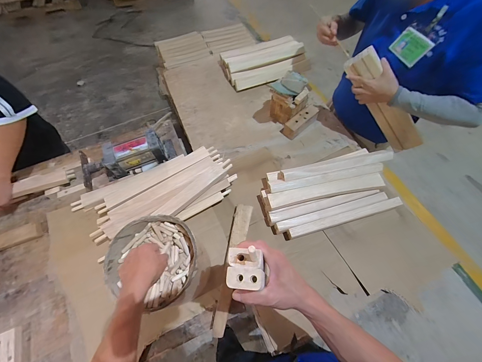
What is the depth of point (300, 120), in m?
0.842
